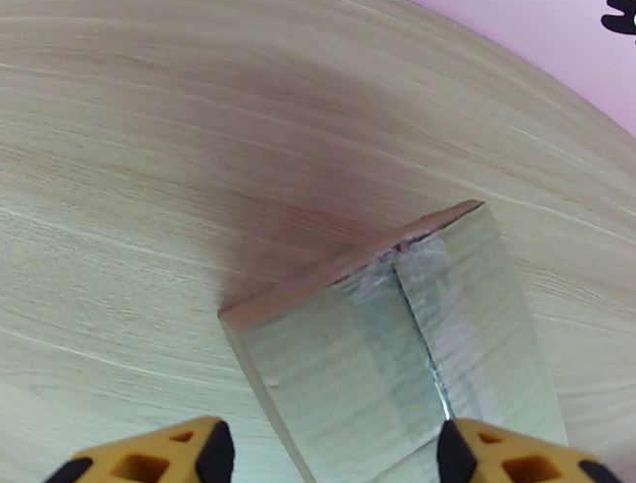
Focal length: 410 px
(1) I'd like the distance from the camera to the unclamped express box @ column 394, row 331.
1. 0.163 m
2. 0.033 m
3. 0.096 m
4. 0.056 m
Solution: 1. 0.163 m
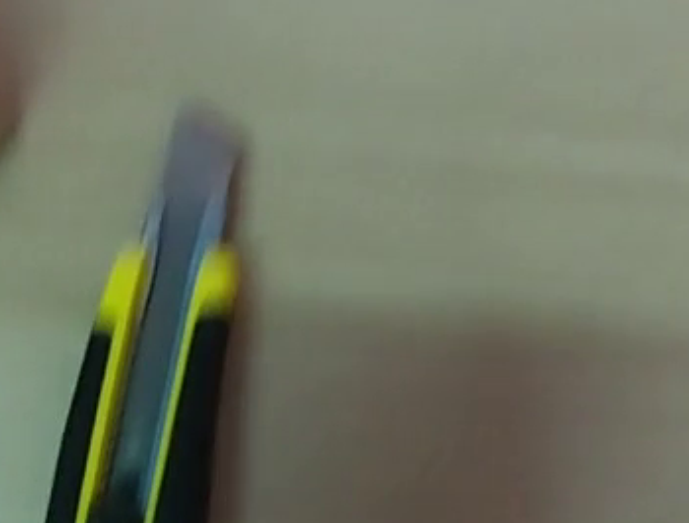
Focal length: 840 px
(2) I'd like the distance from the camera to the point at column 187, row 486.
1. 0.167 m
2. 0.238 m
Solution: 1. 0.167 m
